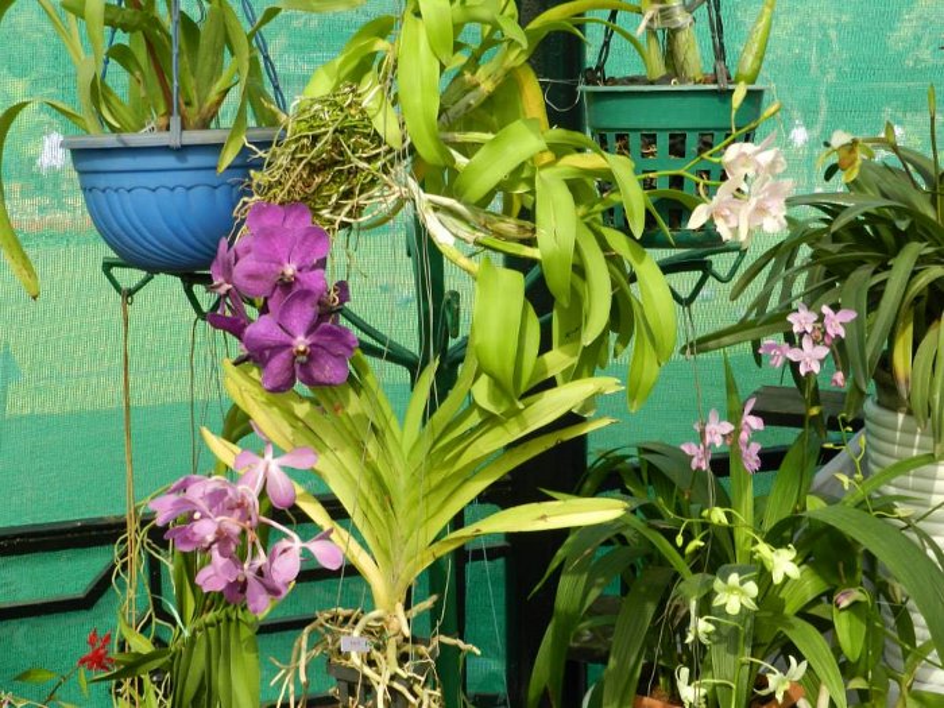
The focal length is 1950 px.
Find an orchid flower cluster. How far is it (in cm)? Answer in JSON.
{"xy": [239, 527], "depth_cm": 175.2}
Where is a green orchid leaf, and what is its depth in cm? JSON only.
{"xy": [529, 522], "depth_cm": 187.7}
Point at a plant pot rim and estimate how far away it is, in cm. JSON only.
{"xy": [165, 139], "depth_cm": 184.4}
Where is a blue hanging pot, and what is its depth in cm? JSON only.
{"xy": [162, 193], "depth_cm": 185.4}
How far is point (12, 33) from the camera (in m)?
2.452
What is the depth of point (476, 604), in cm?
273.9
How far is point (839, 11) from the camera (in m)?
2.689
